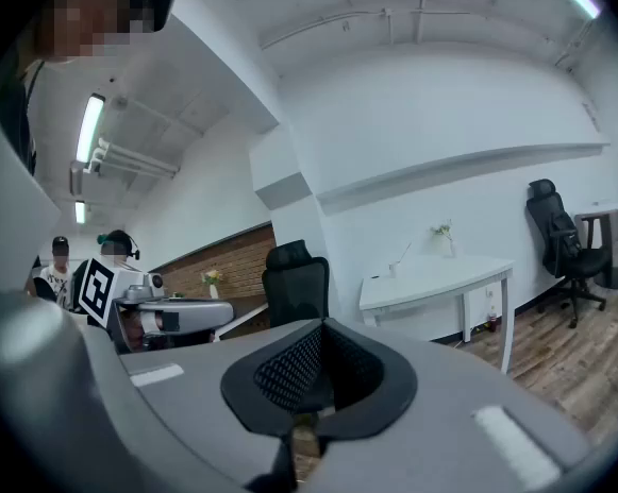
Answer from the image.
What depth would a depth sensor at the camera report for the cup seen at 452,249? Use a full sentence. The estimated depth of the cup seen at 452,249 from the camera is 902 mm.
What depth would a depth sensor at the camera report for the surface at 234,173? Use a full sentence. The estimated depth of the surface at 234,173 from the camera is 1612 mm.
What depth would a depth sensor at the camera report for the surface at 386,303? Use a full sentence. The estimated depth of the surface at 386,303 from the camera is 649 mm.
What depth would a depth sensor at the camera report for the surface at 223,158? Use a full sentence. The estimated depth of the surface at 223,158 from the camera is 1698 mm.
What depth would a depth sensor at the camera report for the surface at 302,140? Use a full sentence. The estimated depth of the surface at 302,140 from the camera is 1265 mm.
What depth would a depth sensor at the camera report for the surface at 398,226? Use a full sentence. The estimated depth of the surface at 398,226 from the camera is 1140 mm.
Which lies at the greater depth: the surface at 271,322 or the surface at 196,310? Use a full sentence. Of the two, the surface at 271,322 and the surface at 196,310, the farther is the surface at 271,322.
